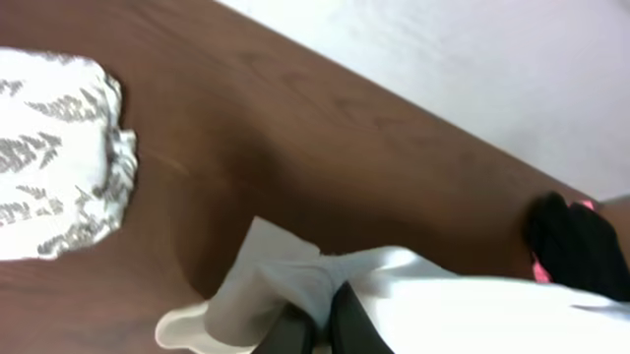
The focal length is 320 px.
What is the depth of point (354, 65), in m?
0.676
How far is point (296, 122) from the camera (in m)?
0.573
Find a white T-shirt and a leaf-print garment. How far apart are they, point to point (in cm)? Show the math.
White T-shirt: at (295, 285), depth: about 8.4 cm
Leaf-print garment: at (54, 147), depth: about 34.7 cm
Difference across the image: about 28.9 cm
Depth difference = 34.7 - 8.4 = 26.3 cm
Total distance = sqrt(difference across the image^2 + depth difference^2) = sqrt(28.9^2 + 26.3^2) = 39.1 cm
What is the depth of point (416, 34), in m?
0.591
